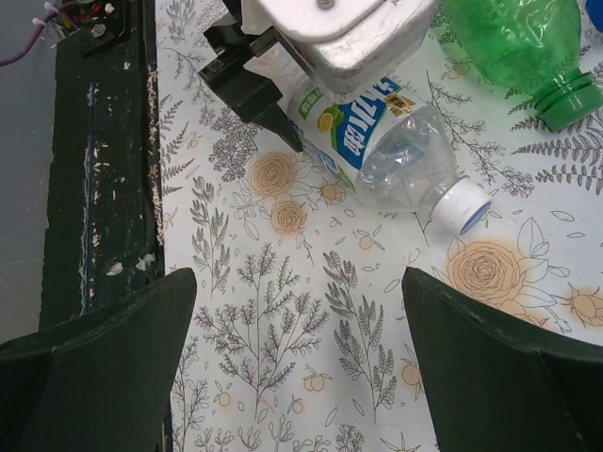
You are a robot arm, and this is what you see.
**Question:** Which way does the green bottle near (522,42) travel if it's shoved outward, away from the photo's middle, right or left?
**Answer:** right

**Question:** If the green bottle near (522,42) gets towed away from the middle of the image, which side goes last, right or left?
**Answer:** left

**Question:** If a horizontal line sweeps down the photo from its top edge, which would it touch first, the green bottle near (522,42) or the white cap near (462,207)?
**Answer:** the green bottle

